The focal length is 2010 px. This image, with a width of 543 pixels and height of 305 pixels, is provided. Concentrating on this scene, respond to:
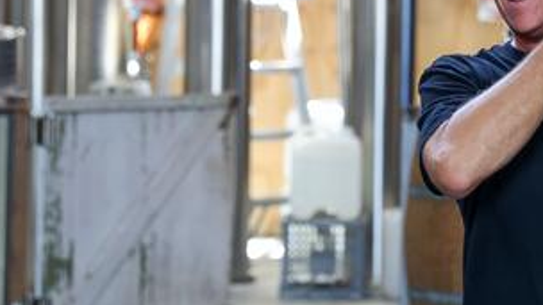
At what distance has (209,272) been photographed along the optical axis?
26.1 feet

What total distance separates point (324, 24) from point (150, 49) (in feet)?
4.01

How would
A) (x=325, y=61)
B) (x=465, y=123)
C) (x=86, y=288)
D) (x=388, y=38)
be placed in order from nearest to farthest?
(x=465, y=123) → (x=86, y=288) → (x=388, y=38) → (x=325, y=61)

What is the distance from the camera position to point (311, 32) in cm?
1181

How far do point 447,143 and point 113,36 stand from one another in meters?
8.31

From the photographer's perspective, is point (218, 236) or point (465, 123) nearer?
point (465, 123)

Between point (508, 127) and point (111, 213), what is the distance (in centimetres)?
511

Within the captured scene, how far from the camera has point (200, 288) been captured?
793 cm

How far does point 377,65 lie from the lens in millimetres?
9326

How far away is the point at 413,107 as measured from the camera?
7462 mm

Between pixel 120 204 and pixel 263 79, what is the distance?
4292mm

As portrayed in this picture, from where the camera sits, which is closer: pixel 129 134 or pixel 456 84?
pixel 456 84

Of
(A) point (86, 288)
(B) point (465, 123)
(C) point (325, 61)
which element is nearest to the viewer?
(B) point (465, 123)

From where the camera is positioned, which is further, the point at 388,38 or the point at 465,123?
the point at 388,38

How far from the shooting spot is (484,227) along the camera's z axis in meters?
2.74

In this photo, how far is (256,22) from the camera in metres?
11.7

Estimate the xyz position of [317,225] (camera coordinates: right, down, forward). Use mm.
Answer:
(207, 333, 9120)

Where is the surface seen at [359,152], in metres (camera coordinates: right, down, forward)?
(0.41, 0.00, 9.28)

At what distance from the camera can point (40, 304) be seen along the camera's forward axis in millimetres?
7421

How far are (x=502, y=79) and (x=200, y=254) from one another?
17.5ft

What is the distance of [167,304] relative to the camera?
25.7 feet

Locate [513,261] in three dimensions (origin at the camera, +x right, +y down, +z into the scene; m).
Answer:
(0.33, 0.15, 2.71)

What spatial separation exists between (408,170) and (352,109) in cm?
235
